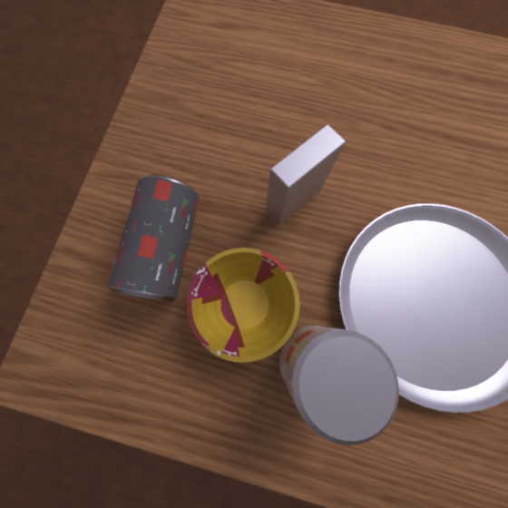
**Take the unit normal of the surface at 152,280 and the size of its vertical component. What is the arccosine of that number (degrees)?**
32

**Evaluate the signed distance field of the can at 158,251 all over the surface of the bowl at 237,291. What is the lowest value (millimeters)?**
18

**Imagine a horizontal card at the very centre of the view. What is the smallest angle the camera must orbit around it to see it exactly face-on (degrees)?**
13

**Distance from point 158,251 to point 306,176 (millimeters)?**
153

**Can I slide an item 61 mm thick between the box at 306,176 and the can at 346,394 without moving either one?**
Yes.

